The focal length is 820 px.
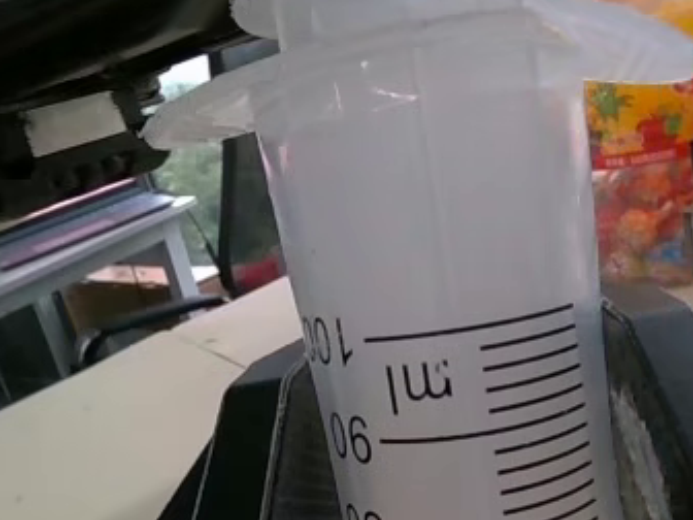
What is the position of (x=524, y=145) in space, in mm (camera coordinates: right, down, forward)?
(16, -10, 75)

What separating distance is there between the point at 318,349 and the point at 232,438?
0.043 feet

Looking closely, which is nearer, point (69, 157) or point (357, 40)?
point (357, 40)

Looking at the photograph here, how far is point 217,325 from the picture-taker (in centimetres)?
62.5

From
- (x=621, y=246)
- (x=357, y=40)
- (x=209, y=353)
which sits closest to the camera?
(x=357, y=40)

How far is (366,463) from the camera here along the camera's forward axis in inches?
3.13

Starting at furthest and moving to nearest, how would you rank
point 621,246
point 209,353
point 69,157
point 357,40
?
1. point 209,353
2. point 621,246
3. point 69,157
4. point 357,40

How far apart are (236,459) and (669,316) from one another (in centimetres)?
4.3

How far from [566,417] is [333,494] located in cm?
2.5

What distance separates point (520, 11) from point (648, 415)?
0.04 meters

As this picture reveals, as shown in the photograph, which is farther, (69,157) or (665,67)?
(69,157)

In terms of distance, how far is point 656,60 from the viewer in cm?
8.2

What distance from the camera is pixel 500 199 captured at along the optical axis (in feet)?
0.24

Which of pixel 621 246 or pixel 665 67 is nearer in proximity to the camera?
pixel 665 67

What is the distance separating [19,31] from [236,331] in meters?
0.53

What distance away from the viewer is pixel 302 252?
81 millimetres

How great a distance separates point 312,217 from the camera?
79mm

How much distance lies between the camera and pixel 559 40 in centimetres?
7.5

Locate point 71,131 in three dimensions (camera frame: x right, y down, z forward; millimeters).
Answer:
(-43, -20, 132)

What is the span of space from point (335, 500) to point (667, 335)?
0.04 m

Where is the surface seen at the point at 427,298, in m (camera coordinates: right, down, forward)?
(0.008, 0.004, 0.075)

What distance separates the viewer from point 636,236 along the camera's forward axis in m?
0.43

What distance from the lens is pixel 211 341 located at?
1.964 feet
